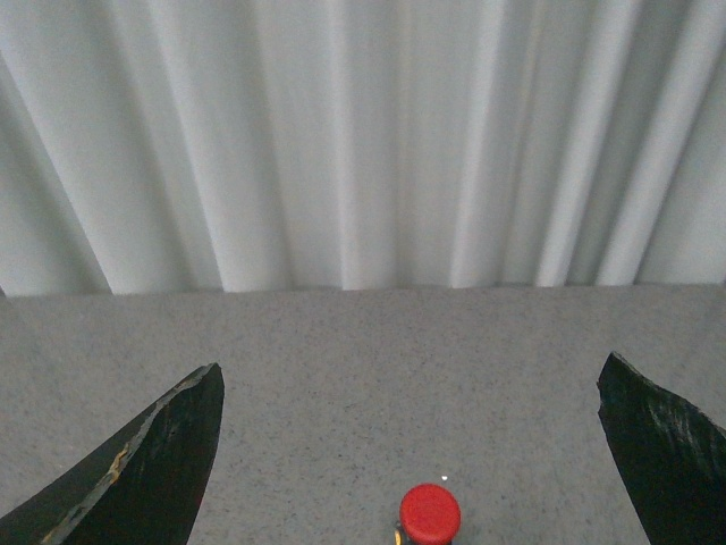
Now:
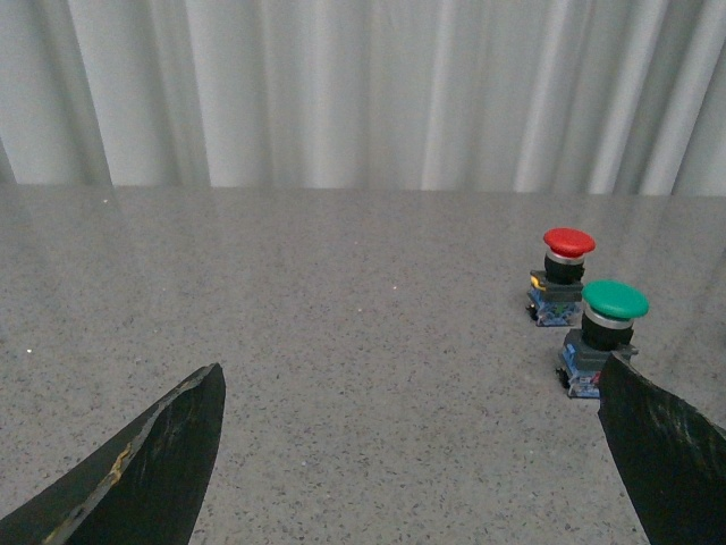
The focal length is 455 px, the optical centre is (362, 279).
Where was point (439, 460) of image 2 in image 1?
out of view
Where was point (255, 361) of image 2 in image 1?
out of view
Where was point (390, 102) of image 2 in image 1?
[279, 187]
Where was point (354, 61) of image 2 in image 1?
[227, 145]
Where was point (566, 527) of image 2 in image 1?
out of view
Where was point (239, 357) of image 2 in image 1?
out of view
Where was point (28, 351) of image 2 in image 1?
out of view
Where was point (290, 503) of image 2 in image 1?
out of view
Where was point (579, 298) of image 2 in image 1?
out of view
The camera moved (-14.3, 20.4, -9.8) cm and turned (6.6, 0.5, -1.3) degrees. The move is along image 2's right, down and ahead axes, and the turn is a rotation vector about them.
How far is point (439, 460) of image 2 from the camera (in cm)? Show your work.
Same point in image 1: out of view, so can't triangulate
Depth ≈ 26.2 cm
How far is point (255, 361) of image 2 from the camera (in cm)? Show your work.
Same point in image 1: out of view, so can't triangulate
Depth ≈ 33.9 cm
